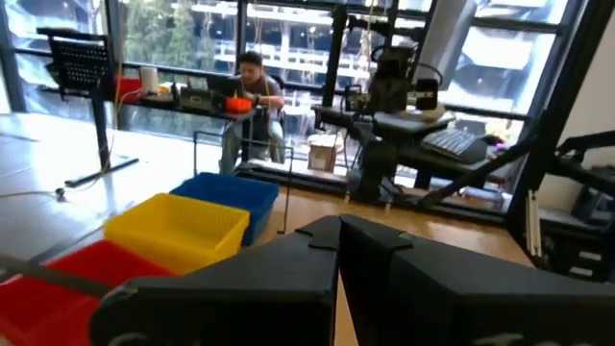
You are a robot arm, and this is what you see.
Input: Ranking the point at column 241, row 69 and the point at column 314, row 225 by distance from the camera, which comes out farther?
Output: The point at column 241, row 69.
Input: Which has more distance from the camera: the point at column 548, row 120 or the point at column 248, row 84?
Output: The point at column 248, row 84.
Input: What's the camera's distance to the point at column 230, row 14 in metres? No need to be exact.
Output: 3.0 m.
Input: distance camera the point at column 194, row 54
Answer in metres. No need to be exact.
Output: 3.2 m.
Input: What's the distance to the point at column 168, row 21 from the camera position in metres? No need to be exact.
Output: 3.1 m.
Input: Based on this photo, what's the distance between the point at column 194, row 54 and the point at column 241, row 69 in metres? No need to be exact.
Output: 0.6 m.
